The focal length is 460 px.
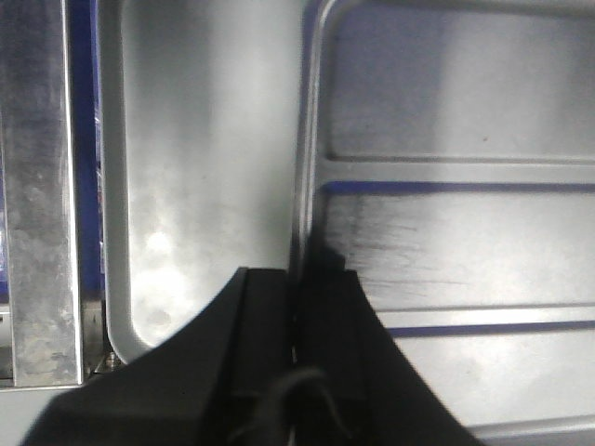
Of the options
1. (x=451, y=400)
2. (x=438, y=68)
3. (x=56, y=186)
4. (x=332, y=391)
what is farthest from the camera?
(x=56, y=186)

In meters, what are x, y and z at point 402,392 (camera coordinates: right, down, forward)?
(0.017, 0.029, 0.069)

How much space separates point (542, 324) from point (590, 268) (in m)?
0.023

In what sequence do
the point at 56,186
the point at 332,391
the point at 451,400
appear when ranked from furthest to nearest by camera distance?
the point at 56,186, the point at 451,400, the point at 332,391

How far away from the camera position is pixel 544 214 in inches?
5.37

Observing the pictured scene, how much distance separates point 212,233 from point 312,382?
0.171 meters

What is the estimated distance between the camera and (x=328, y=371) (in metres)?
0.075

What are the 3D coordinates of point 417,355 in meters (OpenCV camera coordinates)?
(0.043, 0.050, 0.150)

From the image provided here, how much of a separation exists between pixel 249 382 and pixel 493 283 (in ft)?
0.313

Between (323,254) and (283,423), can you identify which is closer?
(283,423)

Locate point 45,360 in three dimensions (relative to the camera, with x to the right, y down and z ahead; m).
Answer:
(-0.116, 0.076, 0.222)

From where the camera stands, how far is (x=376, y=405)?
66 mm

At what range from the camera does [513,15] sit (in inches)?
5.07

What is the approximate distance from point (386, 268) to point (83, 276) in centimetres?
15.8

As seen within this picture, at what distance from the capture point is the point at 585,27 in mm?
128

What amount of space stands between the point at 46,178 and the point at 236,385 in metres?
0.182

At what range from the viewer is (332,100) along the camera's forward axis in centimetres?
12.9

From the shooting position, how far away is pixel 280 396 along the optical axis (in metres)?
0.073

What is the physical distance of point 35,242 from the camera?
0.714 feet

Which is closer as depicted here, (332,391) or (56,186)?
(332,391)

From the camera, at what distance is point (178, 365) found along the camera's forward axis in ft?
0.227

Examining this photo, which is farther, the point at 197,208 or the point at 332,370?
the point at 197,208

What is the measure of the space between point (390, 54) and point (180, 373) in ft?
0.309
